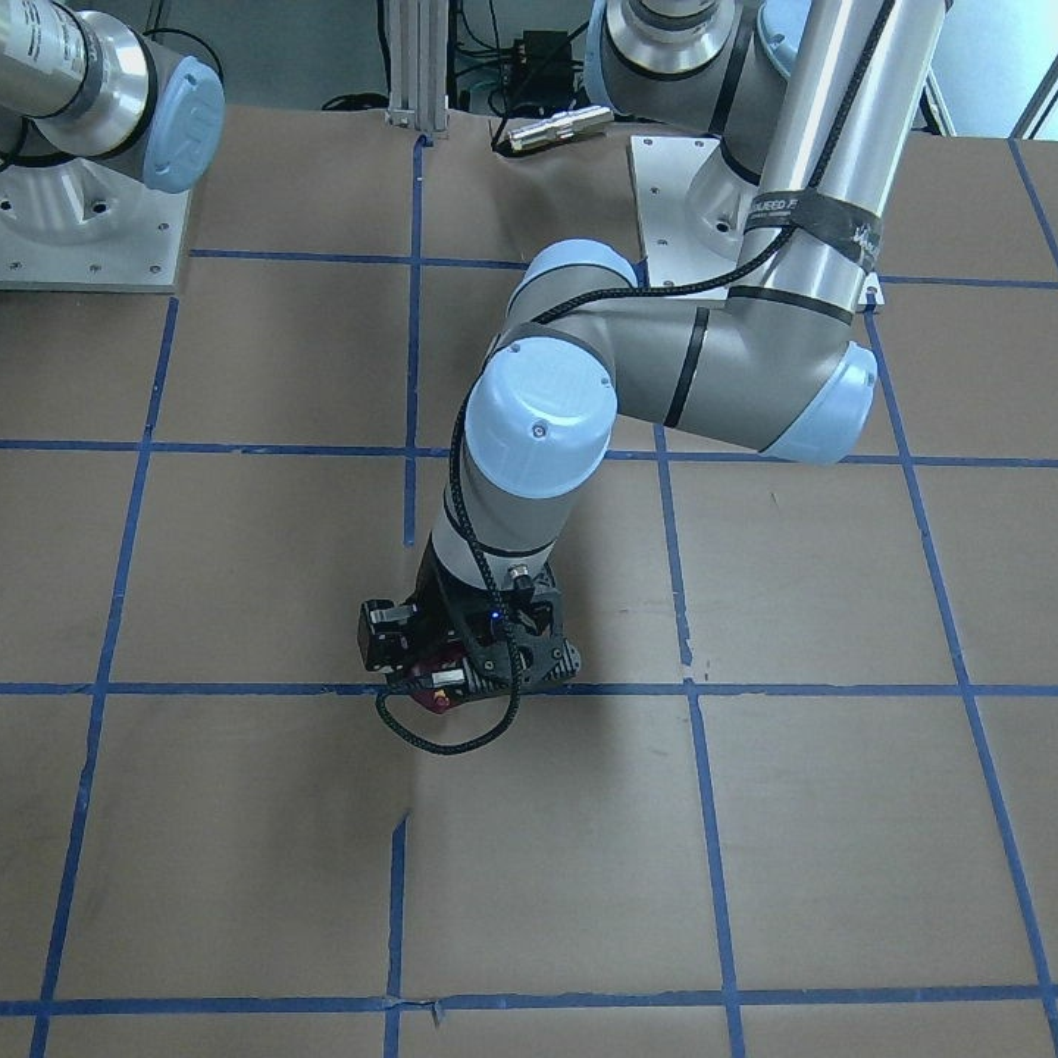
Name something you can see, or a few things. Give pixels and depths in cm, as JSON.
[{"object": "aluminium frame post", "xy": [418, 83], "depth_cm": 114.5}, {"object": "black power adapter box", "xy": [541, 68], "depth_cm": 224.2}]
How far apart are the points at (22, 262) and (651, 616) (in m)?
0.73
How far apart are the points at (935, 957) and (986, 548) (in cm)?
37.5
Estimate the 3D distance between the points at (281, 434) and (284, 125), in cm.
43.1
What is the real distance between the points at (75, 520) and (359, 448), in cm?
26.2
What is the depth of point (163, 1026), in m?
0.72
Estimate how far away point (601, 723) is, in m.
0.84
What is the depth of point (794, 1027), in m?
0.74
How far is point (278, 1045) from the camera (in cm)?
71.7
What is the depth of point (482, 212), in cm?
114.0
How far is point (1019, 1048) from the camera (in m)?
0.74
